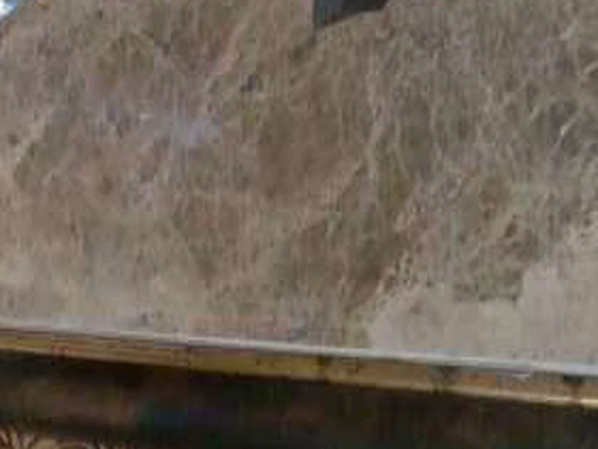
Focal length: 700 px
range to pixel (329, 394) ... 23.6 centimeters.
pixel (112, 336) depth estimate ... 26.1 centimeters.
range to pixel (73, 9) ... 30.1 centimeters.
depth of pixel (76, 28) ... 29.8 centimeters.
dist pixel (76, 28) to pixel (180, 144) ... 7.2 centimeters.
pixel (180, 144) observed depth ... 27.2 centimeters.
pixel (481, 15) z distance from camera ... 25.5 centimeters.
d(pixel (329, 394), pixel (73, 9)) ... 17.2 centimeters.
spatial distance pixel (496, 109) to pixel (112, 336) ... 15.0 centimeters.
